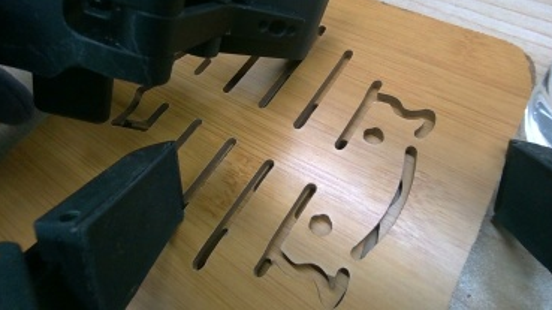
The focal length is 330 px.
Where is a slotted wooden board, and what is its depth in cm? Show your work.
Position in the image: (449, 71)
Endpoints: (14, 149), (504, 149)
Apparent size = 504 − 14 = 490 px
True size ≈ 15.1 cm
Depth = focal length × true size ÷ apparent size = 330 × 15.1 ÷ 490 = 10.2 cm
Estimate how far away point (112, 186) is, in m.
0.062
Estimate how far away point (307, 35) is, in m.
0.106
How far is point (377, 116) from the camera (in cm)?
10.5
